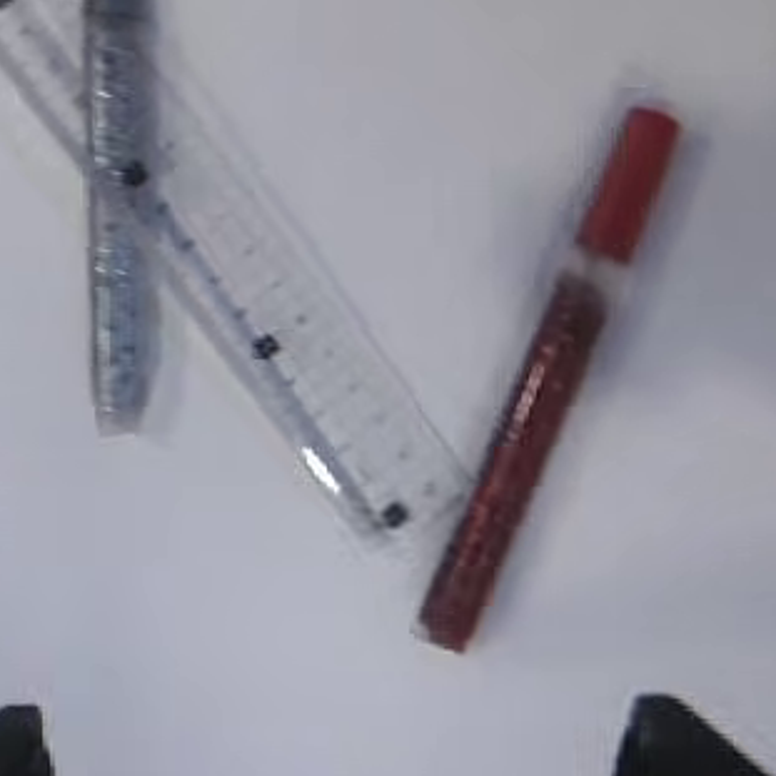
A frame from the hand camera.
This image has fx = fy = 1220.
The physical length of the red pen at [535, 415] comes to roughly 13.3 centimeters.
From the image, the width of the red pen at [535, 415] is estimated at 1.4 centimeters.
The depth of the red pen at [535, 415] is 28.1 centimeters.
